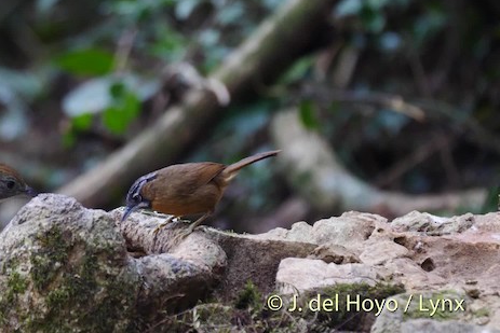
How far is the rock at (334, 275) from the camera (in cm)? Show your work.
Opposite edges: (275, 275), (378, 275)
Actual span ~ 25.6 cm
Apparent span = 378 - 275 = 103 px
Focal length ~ 1940 px
Distance from the camera = focal length * actual span / apparent span = 1940 * 25.6 / 103 = 482.2 cm
